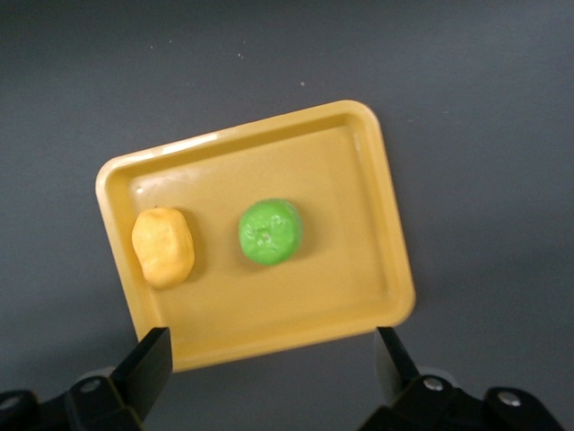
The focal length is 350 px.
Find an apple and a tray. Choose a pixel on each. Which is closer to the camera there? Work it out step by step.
Apple: at (270, 231), depth ≈ 34.9 cm
Tray: at (359, 180), depth ≈ 40.7 cm
Comparison: 34.9 < 40.7
Closer: apple
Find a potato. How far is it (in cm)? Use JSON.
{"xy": [161, 247], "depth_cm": 35.9}
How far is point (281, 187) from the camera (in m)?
0.41
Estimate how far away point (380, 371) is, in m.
0.14
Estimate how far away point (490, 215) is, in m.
0.41
